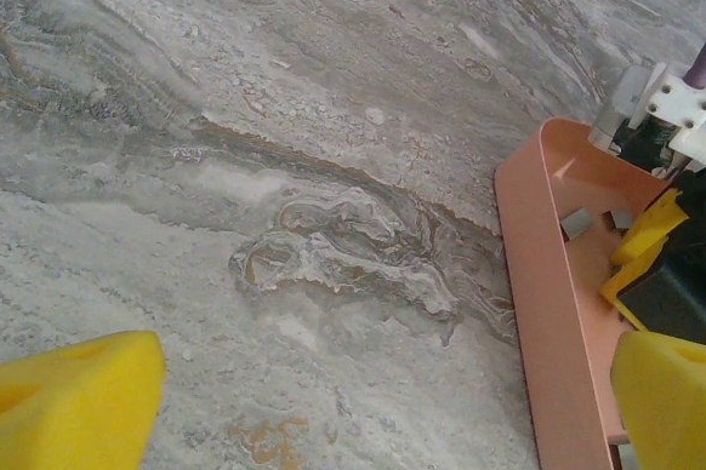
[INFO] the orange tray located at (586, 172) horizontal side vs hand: right
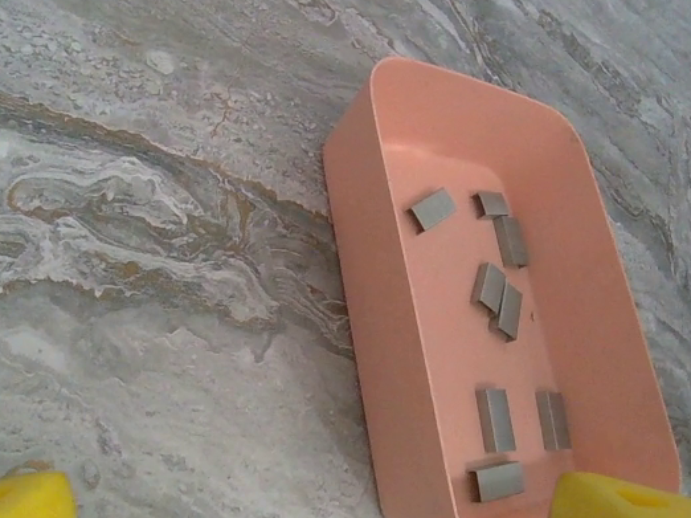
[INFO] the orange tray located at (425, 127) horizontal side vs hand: right
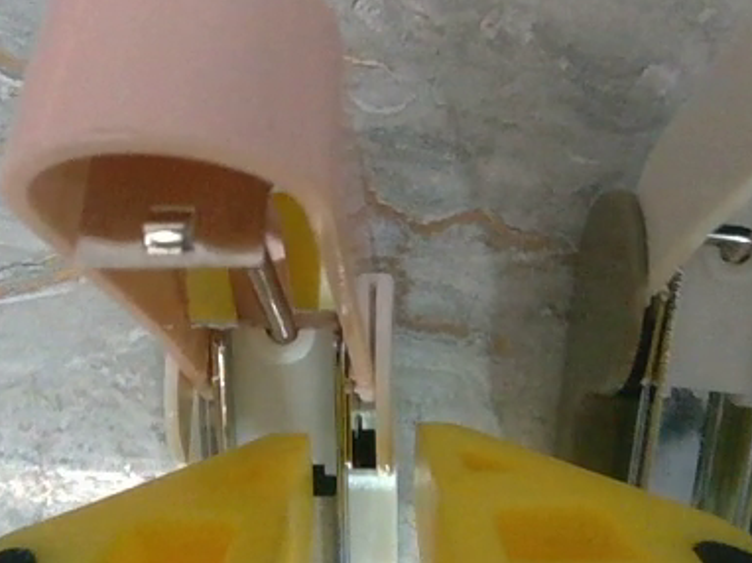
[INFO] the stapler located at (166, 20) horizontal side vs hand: left
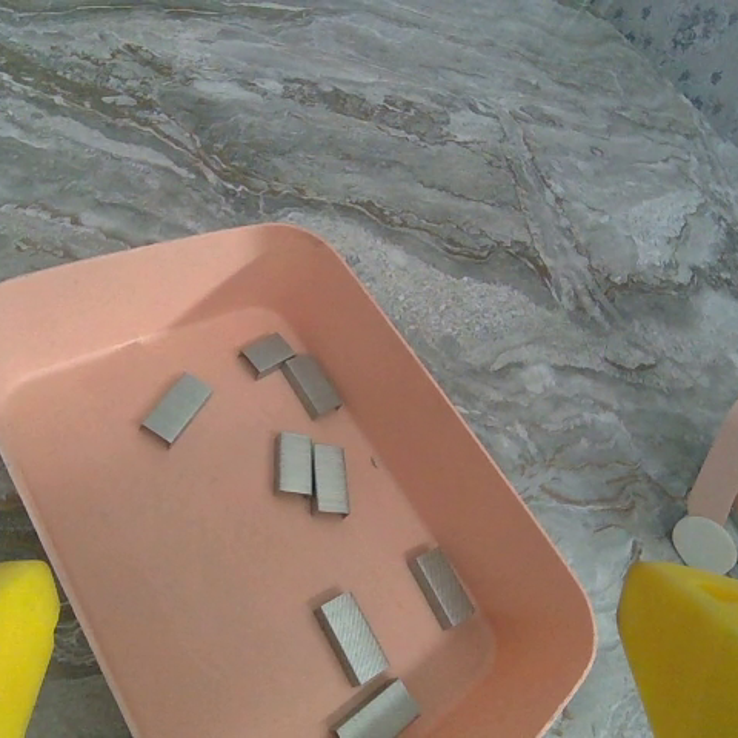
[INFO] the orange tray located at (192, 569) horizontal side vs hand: left
